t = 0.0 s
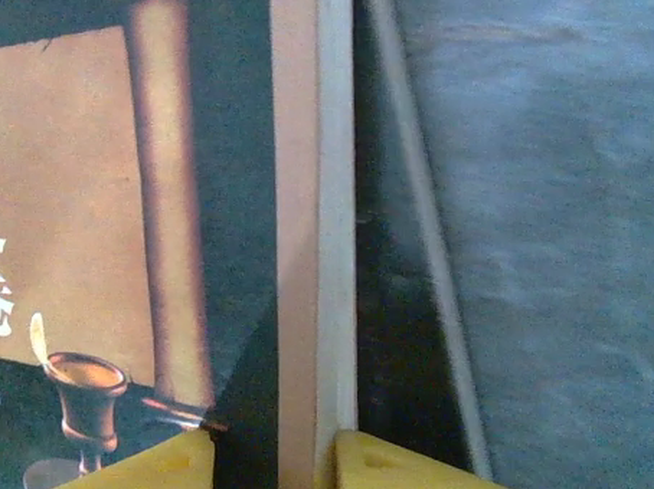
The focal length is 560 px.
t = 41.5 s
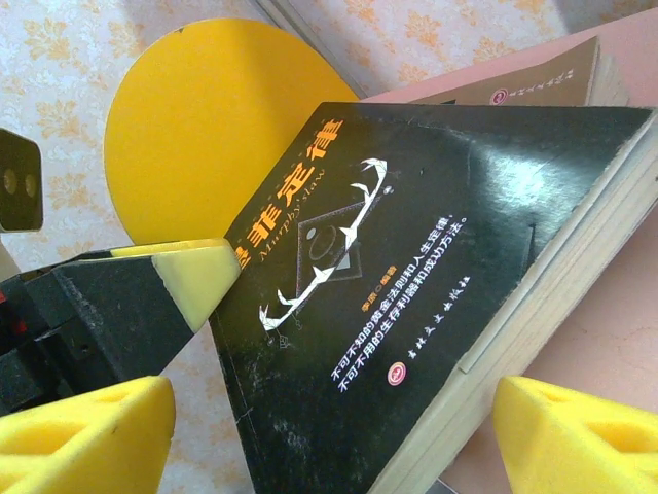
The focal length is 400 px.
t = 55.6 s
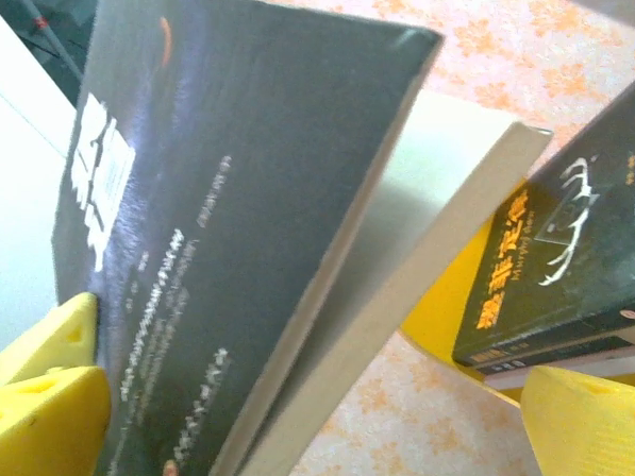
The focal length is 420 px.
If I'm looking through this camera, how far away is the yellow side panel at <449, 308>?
33.6 centimeters.

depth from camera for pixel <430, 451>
64.2 centimeters.

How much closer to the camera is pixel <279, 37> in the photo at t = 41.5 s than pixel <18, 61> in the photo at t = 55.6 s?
131.9 centimeters.

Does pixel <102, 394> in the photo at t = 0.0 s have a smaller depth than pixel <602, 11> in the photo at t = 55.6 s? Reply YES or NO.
YES.

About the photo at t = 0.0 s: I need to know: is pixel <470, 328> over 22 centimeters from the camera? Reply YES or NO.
NO.

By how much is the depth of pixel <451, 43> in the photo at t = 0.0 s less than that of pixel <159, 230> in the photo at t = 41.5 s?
16.5 centimeters.

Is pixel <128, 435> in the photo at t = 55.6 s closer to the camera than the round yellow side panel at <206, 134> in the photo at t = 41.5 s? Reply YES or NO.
YES.

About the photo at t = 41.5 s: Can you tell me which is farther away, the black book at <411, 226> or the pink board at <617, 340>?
The black book.

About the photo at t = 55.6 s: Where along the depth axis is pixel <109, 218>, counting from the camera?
13.8 centimeters.

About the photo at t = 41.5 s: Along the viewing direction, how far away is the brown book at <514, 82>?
14.8 centimeters.

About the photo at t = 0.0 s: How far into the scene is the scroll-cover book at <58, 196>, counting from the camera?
9.4 centimeters.

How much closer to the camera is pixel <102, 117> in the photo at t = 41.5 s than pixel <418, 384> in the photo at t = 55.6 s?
12.7 centimeters.

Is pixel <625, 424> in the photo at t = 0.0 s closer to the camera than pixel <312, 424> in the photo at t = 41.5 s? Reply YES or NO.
YES.

